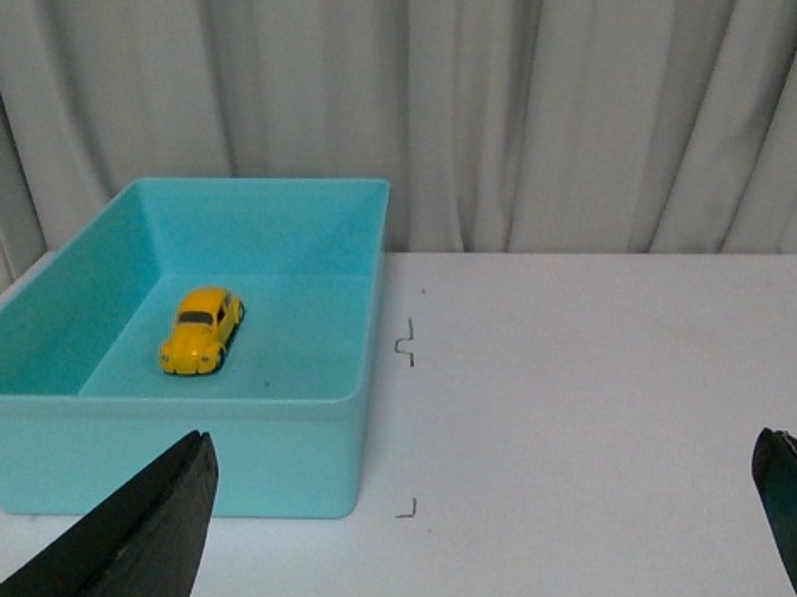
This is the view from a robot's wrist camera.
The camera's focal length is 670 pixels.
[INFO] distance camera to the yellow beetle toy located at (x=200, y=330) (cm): 51.6
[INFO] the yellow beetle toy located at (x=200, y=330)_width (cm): 4.6
